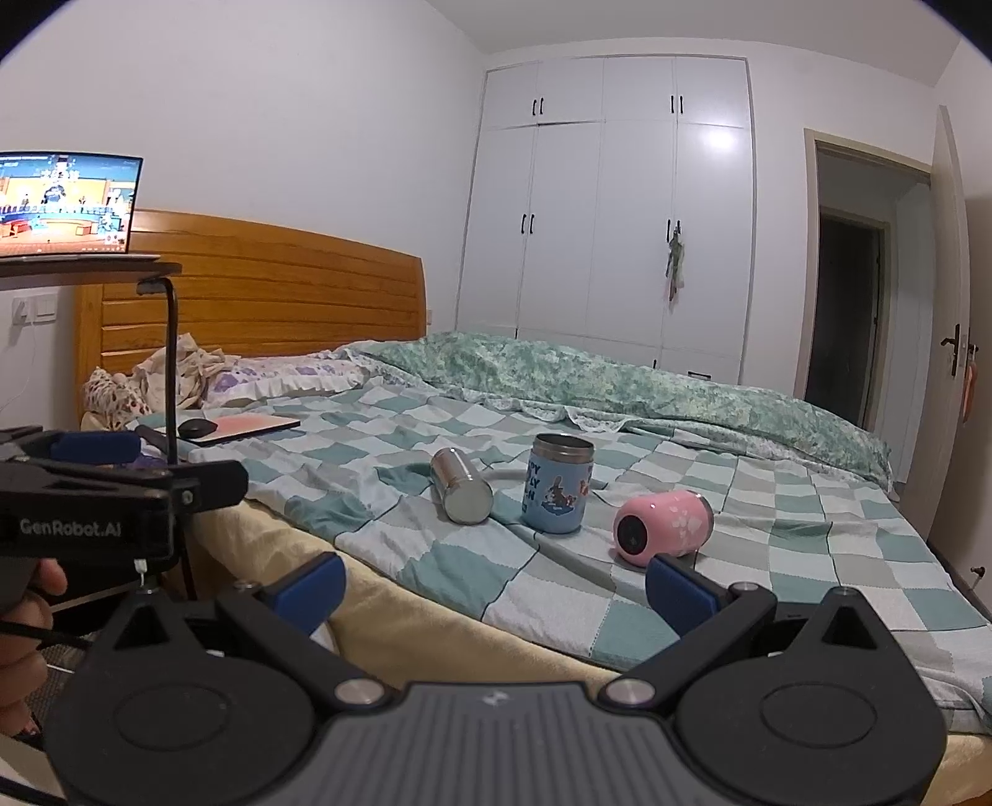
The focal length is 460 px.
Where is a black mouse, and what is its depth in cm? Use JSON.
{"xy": [196, 428], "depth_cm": 74.7}
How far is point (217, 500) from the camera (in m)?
0.156
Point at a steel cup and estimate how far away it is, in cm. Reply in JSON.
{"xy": [460, 495], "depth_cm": 57.3}
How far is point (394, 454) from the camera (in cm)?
83.3
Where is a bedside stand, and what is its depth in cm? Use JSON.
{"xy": [171, 366], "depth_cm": 47.4}
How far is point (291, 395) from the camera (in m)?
1.230
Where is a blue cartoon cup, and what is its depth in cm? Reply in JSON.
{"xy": [558, 484], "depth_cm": 55.9}
